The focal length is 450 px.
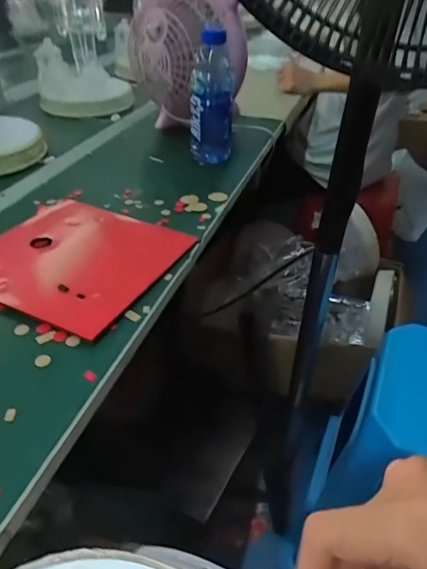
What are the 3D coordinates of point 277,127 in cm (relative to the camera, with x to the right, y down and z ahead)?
(13.9, -34.0, 97.2)

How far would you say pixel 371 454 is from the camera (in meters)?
0.738

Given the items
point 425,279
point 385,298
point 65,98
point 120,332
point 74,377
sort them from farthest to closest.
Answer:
point 425,279, point 65,98, point 385,298, point 120,332, point 74,377

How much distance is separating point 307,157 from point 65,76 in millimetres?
662

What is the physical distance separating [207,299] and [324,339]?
290 millimetres

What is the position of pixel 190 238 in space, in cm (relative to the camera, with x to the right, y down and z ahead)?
(-3.0, -6.0, 58.7)

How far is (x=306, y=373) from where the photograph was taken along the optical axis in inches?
41.17

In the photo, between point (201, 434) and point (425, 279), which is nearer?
point (201, 434)

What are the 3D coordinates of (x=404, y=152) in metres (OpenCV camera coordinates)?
(0.629, -0.435, 1.481)

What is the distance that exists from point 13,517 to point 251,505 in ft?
2.731

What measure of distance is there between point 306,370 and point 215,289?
0.289m

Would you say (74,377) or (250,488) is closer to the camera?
(74,377)

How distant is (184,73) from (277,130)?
23.5 cm

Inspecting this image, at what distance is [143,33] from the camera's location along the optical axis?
84.9cm

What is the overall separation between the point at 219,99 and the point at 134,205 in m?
0.244

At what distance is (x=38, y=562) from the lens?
0.234m

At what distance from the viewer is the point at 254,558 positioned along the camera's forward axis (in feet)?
3.228

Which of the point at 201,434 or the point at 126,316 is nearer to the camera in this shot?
the point at 126,316

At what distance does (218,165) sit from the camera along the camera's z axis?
83.5cm

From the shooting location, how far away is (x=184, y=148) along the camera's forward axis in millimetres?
880

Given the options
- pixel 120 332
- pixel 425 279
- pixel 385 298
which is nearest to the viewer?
pixel 120 332

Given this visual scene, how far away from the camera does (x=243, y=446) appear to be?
100.5 centimetres

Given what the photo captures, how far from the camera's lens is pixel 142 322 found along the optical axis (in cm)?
47.6
